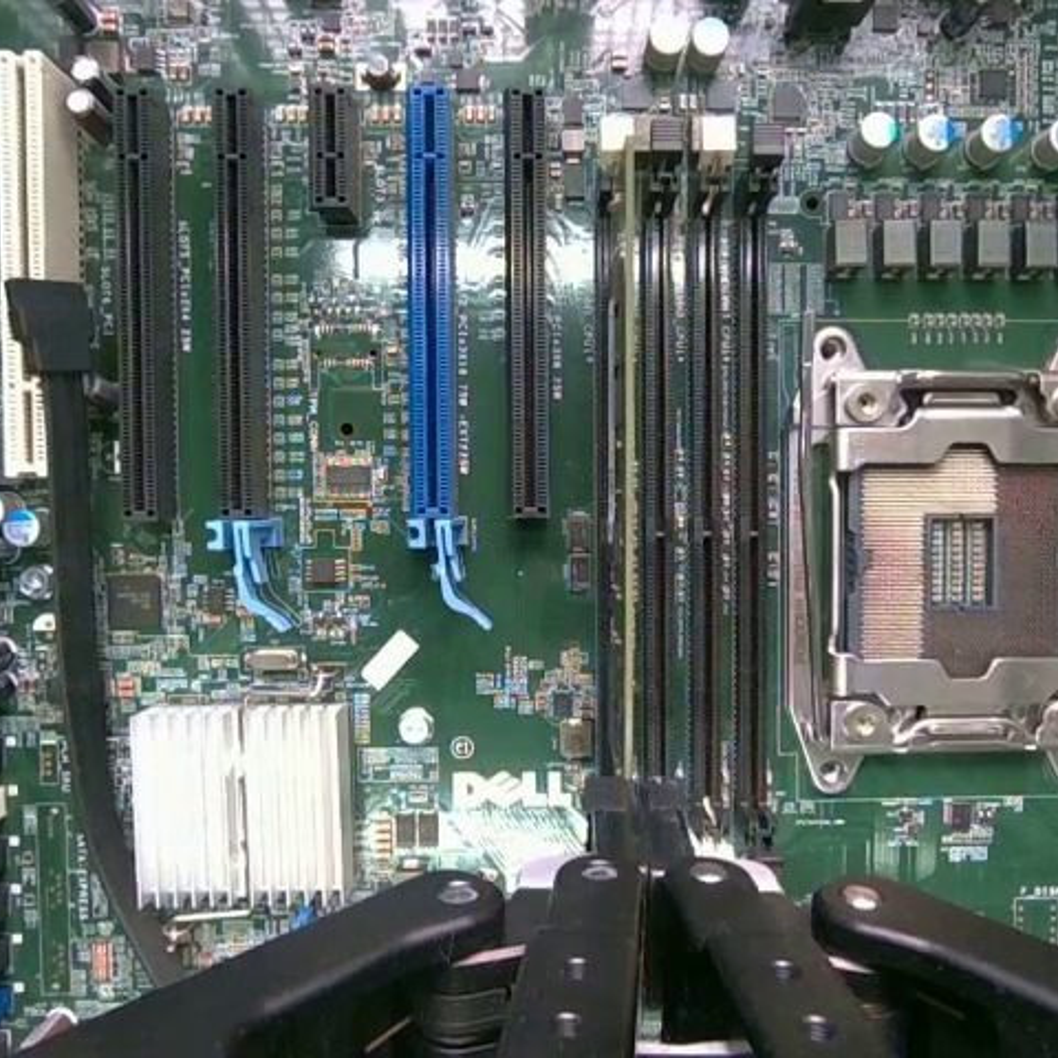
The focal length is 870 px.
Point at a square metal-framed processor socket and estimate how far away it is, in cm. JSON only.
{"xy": [953, 600], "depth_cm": 19.1}
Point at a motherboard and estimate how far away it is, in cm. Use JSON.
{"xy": [600, 386], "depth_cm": 19.0}
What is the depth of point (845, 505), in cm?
19.0
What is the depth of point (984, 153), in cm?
18.5
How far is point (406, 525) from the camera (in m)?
0.181
